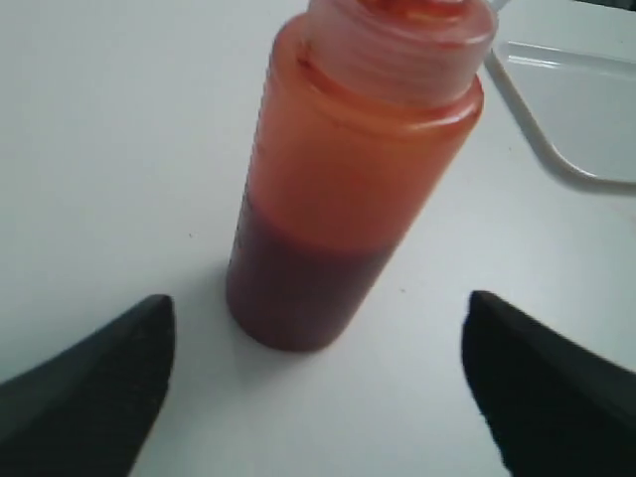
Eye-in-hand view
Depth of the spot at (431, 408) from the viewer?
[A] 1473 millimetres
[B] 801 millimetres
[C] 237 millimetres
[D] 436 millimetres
C
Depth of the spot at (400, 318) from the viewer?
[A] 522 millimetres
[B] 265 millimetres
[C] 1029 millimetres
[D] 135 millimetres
B
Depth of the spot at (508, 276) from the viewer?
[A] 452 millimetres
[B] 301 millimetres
B
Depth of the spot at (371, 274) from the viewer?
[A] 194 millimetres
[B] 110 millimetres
A
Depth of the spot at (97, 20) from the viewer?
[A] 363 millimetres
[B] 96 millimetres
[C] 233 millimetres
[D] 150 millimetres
A
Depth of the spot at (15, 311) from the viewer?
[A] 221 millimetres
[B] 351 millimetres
A
